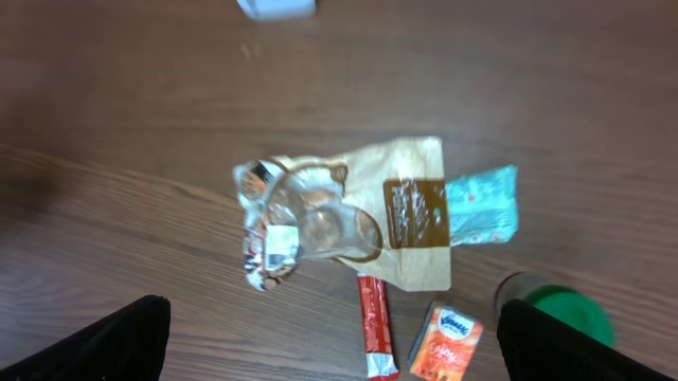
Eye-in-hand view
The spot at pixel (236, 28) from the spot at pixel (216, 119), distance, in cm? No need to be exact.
roughly 12 centimetres
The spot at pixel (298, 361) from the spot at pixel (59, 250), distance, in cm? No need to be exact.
roughly 35 centimetres
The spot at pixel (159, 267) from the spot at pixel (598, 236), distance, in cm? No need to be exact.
roughly 50 centimetres
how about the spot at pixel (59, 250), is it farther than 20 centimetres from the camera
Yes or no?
yes
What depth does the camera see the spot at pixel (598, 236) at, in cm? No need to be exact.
roughly 34 centimetres
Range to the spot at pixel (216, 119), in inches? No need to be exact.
roughly 17 inches
